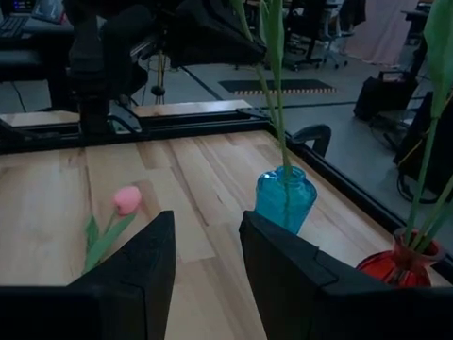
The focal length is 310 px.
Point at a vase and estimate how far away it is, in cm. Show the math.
Location: (270, 206)
Endpoints: (257, 180), (310, 208)
Size in pixels = sqrt((310 - 257)**2 + (208 - 180)**2) = 60 px
Actual size ~ 6.7 cm
Depth = focal length * actual size / size in pixels = 310 * 6.7 / 60 = 34.6 cm
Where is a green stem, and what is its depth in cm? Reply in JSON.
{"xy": [436, 118], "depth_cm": 24.4}
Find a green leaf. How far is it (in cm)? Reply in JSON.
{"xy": [105, 242], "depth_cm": 35.6}
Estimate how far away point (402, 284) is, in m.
0.258
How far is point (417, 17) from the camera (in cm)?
235.2
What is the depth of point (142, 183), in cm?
47.8
